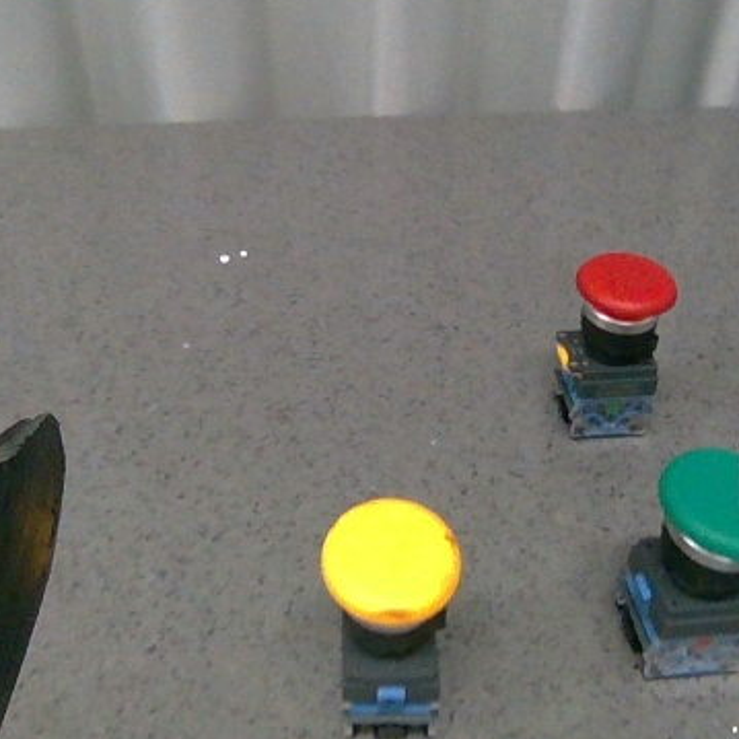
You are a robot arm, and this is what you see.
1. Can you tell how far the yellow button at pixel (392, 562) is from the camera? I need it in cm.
22.5 cm.
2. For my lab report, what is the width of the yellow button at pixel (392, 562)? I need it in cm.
3.7 cm or so.
